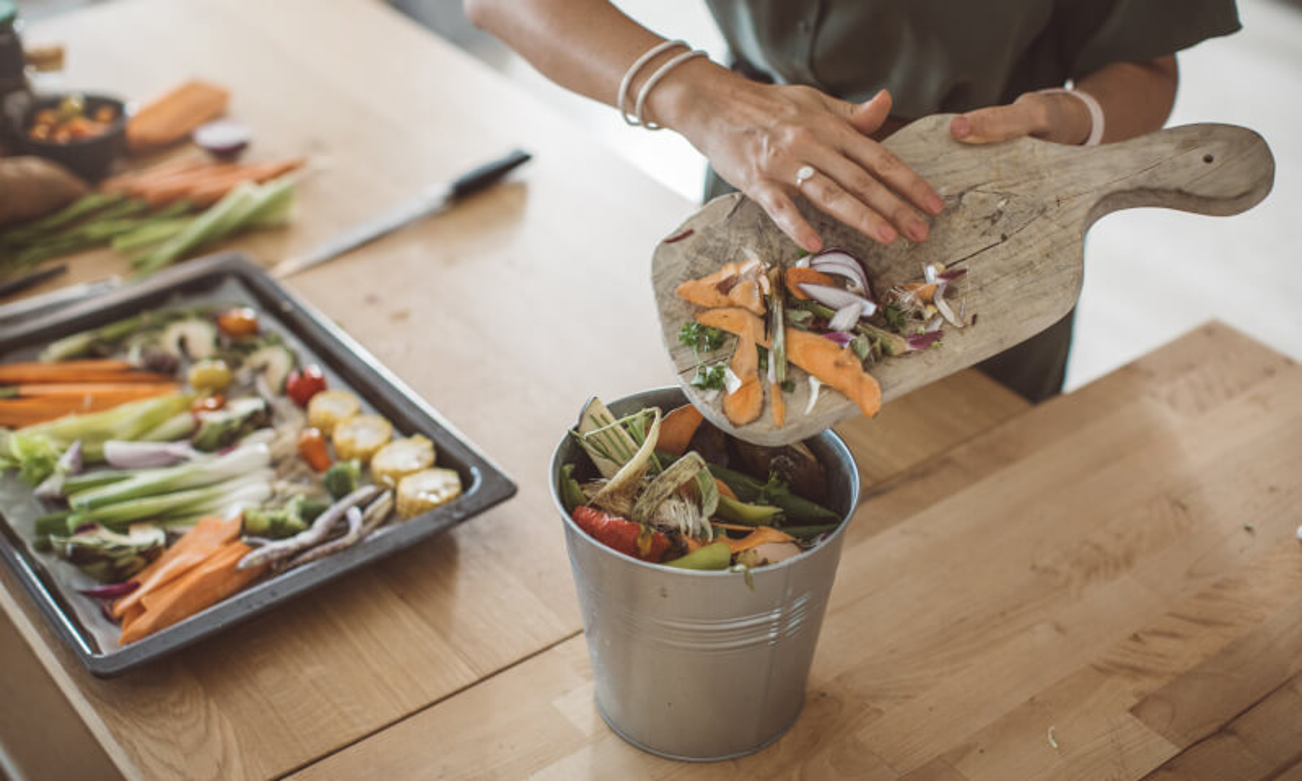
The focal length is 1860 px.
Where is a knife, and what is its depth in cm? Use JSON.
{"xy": [406, 215], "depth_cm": 166.3}
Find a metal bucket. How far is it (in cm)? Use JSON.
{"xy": [702, 628], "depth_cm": 101.5}
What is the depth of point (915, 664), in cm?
116.6
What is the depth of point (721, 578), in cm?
98.4
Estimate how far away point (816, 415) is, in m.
1.045
